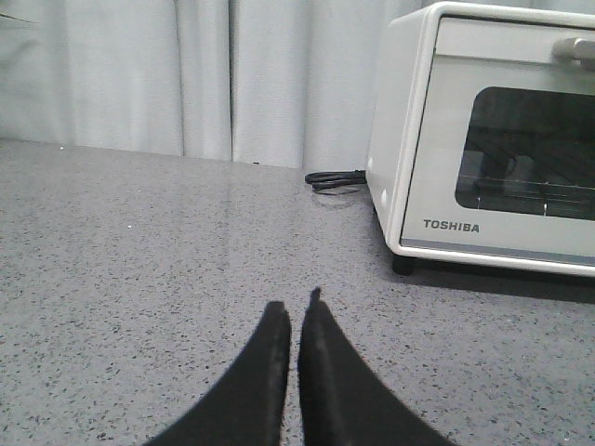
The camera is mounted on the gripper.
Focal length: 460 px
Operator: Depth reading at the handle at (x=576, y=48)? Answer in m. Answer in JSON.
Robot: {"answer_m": 0.284}
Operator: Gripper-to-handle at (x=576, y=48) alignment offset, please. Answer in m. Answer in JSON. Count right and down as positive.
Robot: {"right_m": 0.175, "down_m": -0.062}
